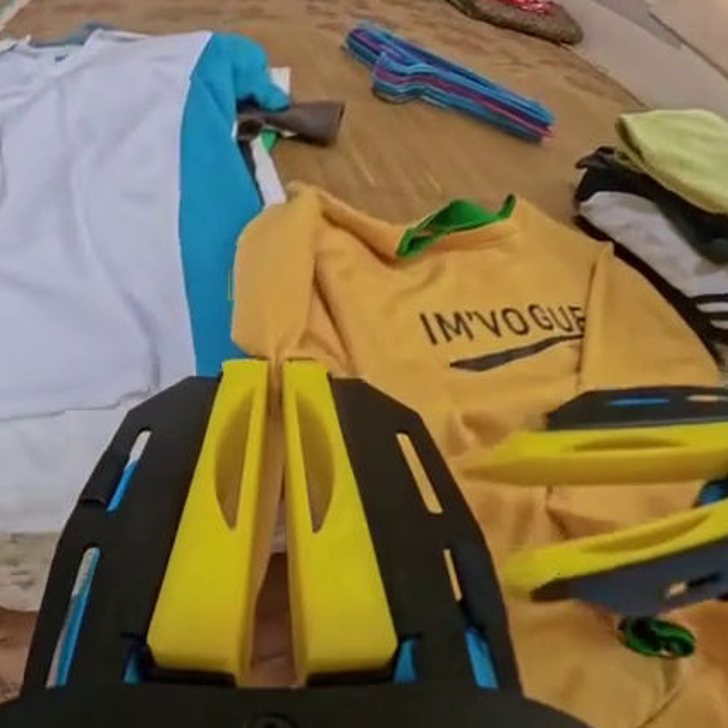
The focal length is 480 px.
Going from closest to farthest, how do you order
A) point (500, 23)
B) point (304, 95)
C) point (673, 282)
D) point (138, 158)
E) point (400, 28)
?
point (138, 158) < point (673, 282) < point (304, 95) < point (400, 28) < point (500, 23)

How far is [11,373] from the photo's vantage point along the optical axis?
0.274 meters

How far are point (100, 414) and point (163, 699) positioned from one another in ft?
0.907

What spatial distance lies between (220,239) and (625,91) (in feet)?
5.627

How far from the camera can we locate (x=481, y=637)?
0.067 meters

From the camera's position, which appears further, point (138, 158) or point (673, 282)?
point (673, 282)

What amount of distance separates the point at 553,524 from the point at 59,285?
389 millimetres

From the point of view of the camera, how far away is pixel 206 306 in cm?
34.0

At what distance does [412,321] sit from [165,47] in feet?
1.513

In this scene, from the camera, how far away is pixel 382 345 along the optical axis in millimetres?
353

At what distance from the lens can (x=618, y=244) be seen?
59.9 centimetres

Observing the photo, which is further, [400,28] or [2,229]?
[400,28]

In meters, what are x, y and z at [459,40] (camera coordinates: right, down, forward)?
(0.305, -0.931, 1.222)

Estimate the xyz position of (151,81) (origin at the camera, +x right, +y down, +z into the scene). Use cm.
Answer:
(-22.9, -32.2, 45.6)

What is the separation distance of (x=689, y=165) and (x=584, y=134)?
535 mm

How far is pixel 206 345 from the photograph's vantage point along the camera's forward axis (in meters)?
0.324

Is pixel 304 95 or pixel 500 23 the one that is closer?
pixel 304 95

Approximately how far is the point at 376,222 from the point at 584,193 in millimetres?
416

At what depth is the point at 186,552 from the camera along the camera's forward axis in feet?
0.232

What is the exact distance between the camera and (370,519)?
82 mm

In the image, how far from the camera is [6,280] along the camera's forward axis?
0.971ft

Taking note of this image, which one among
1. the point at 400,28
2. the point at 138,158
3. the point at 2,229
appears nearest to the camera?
the point at 2,229

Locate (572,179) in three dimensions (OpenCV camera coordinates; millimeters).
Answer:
(355, -304, 746)
